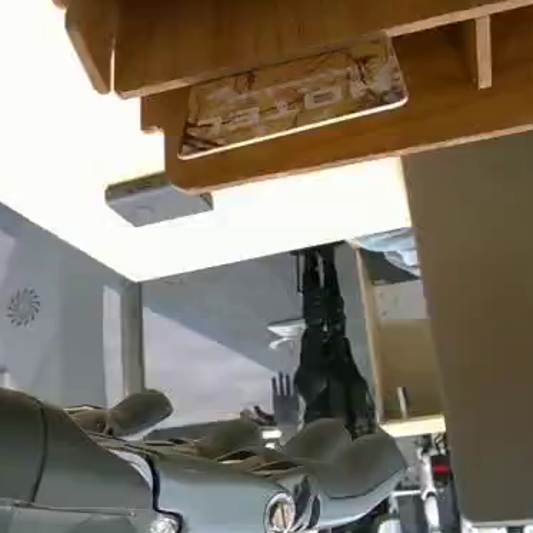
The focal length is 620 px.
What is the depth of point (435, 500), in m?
4.485
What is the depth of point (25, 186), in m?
0.451
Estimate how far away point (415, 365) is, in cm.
275.3
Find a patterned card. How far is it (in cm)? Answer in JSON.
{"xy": [317, 90], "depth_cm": 14.4}
